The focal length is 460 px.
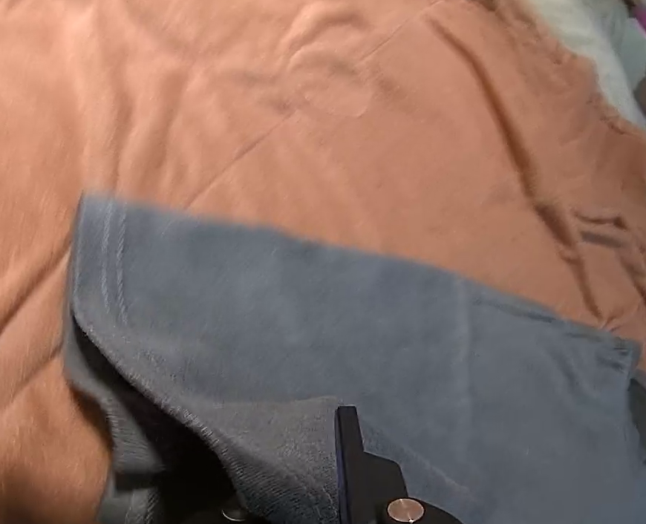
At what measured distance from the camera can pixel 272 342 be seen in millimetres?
171

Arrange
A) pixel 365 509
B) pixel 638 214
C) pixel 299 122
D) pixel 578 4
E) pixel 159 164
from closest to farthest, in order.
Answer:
pixel 365 509 < pixel 159 164 < pixel 299 122 < pixel 638 214 < pixel 578 4

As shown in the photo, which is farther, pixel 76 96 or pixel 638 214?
pixel 638 214

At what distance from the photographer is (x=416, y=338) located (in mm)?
213

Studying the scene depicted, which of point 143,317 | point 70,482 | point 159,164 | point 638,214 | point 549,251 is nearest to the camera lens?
point 70,482

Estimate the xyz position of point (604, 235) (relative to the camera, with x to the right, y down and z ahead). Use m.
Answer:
(0.251, -0.028, 0.351)

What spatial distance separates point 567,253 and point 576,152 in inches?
6.07

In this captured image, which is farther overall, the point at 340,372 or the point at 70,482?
the point at 340,372

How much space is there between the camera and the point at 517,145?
322mm

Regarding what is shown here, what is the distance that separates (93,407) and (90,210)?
2.76 inches

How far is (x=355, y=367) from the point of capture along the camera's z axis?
18.7 centimetres

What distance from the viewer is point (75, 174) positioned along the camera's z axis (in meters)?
0.154

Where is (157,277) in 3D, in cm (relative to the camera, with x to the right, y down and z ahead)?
(-6.0, 0.5, 15.7)

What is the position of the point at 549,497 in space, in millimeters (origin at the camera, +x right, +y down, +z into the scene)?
(137, 138, 221)

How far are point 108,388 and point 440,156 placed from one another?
0.770 feet

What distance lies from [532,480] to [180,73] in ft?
0.947

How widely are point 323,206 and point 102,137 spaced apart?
0.108 meters

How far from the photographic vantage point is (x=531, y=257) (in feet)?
0.979

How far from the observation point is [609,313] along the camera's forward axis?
0.333 meters

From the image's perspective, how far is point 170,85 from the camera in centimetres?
19.7

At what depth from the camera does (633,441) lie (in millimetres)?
301

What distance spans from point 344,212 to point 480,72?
21.4 cm

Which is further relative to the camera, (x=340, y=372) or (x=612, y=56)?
(x=612, y=56)
